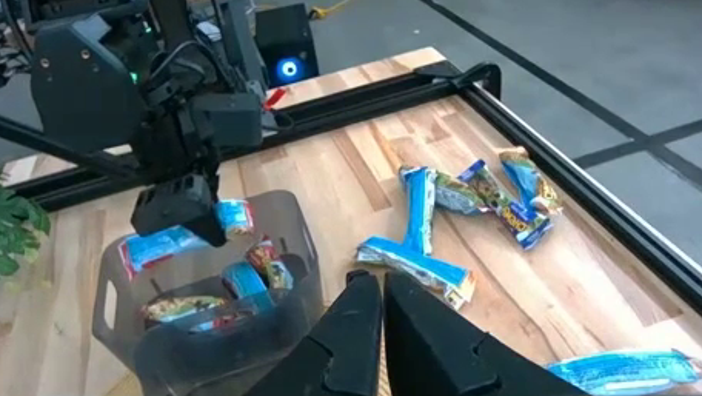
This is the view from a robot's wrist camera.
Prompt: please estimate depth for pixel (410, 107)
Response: 0.77 meters.

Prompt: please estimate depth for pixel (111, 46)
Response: 0.31 meters.

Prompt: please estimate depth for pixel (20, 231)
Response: 0.55 meters.

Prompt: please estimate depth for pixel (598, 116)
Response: 2.16 meters.

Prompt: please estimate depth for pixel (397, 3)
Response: 3.61 meters.

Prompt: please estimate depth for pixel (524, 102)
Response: 2.34 meters.

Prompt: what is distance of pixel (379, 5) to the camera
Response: 3.64 meters.

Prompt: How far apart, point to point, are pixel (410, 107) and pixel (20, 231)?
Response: 0.54 meters.

